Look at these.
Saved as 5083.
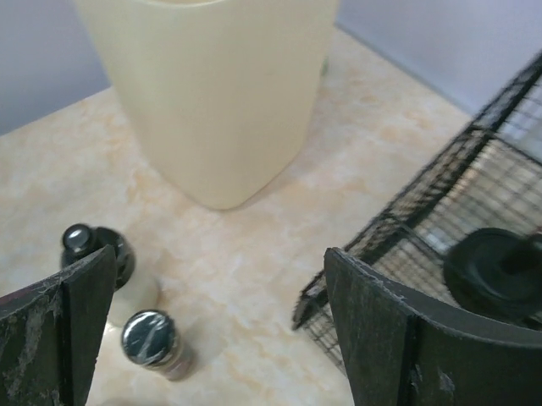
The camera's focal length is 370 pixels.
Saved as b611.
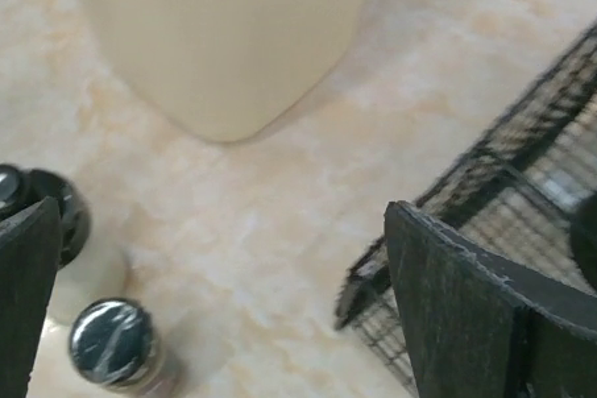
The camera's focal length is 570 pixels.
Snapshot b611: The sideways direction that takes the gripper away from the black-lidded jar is right.
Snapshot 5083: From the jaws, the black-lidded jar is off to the left as seen in the photo.
